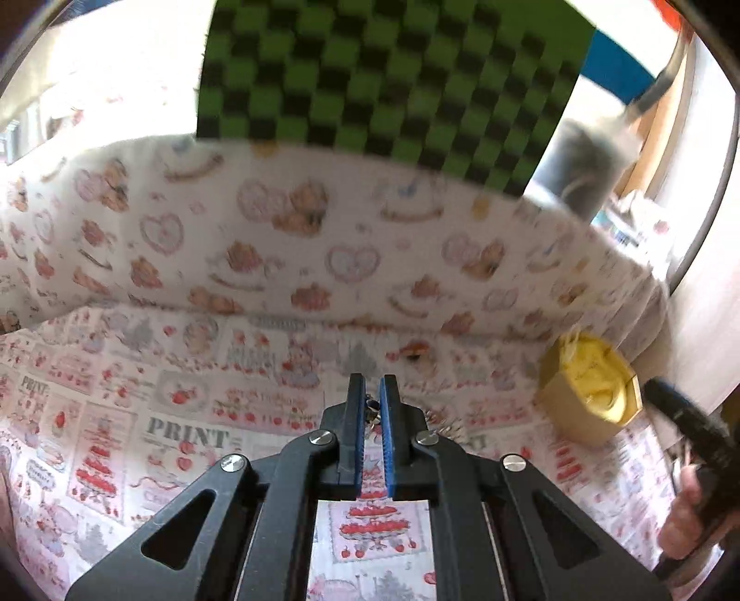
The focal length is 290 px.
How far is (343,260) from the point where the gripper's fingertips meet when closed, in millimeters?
87

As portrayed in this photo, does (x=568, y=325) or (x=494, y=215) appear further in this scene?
(x=568, y=325)

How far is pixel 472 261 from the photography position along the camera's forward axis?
0.637 ft

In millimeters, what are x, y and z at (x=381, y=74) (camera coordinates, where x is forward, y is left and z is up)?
(86, -5, 95)

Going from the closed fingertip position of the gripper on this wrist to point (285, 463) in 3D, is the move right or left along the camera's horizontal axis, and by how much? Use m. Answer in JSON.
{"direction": "left", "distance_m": 0.022}

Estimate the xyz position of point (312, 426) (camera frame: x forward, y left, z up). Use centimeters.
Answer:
(16.2, 3.4, -7.2)

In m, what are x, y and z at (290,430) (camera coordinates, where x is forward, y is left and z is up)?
(0.155, 0.046, -0.073)

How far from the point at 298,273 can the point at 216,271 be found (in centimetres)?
5.8

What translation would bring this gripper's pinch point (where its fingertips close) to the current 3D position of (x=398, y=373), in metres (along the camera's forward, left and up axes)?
(0.080, -0.024, -0.014)

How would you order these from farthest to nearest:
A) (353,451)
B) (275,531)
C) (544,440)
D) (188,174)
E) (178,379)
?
(544,440), (178,379), (188,174), (353,451), (275,531)

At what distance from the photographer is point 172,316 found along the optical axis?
7.27 inches

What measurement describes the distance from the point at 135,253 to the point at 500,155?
236 millimetres

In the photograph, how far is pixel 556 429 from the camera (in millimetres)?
200

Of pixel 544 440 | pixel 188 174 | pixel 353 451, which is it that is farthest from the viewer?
pixel 544 440

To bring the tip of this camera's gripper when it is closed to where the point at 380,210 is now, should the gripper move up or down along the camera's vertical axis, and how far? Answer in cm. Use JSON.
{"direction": "up", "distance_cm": 9.3}

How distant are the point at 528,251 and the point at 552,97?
0.408 ft

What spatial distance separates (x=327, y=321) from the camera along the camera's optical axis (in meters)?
0.22

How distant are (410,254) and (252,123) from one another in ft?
0.42

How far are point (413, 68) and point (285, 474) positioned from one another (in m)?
0.15

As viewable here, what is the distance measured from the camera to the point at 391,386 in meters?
0.11

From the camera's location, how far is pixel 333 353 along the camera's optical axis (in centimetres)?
20.6

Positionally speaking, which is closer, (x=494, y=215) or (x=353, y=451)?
(x=353, y=451)

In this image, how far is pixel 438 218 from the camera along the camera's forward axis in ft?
0.55

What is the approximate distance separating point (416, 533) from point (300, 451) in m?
0.12

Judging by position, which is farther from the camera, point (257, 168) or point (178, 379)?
point (178, 379)

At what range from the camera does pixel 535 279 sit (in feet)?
0.70

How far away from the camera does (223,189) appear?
0.13 meters
